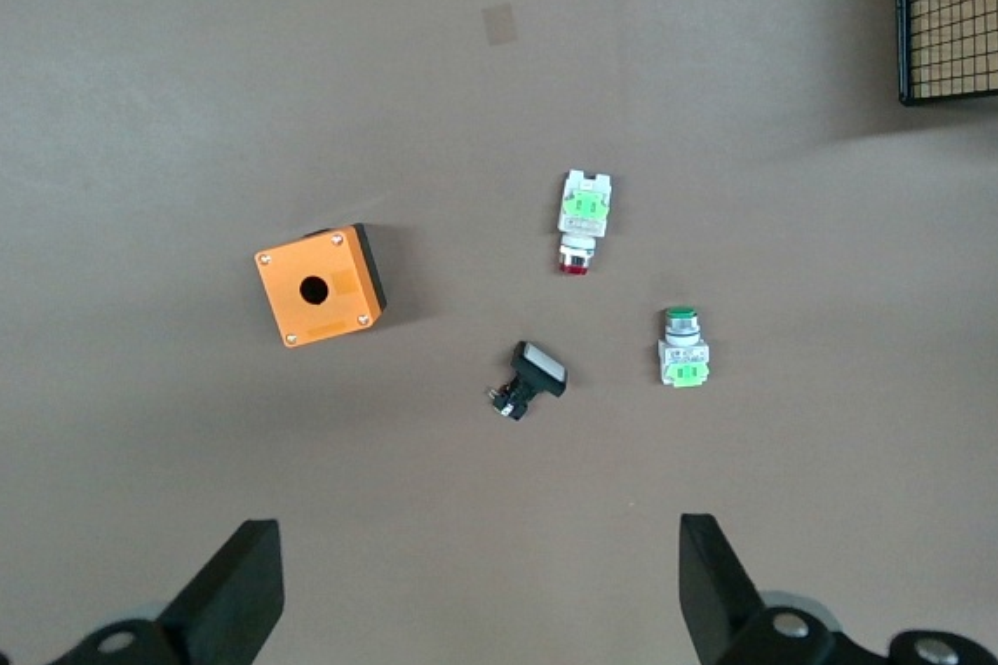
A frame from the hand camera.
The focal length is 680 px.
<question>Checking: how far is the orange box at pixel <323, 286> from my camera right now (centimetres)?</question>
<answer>51.7cm</answer>
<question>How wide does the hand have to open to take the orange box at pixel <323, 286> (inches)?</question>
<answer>3.3in</answer>
